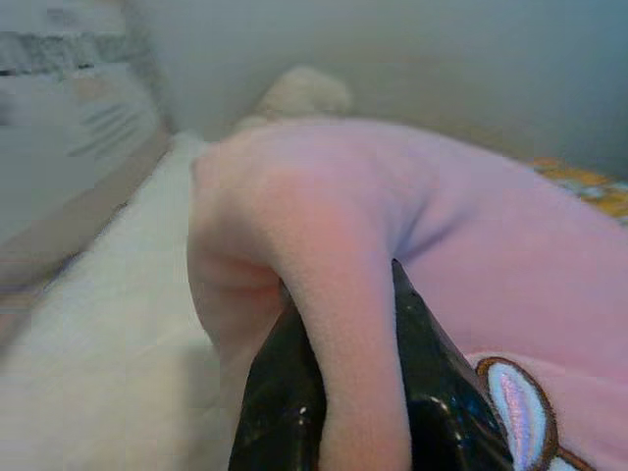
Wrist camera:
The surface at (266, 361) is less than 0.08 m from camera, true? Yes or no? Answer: Yes
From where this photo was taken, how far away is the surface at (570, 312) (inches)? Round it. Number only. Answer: 5
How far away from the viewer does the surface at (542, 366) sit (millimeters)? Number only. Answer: 99
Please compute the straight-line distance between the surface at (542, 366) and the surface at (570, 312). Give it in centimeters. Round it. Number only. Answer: 3
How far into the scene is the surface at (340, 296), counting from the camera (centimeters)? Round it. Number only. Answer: 6
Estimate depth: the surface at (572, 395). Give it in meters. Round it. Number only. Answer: 0.09
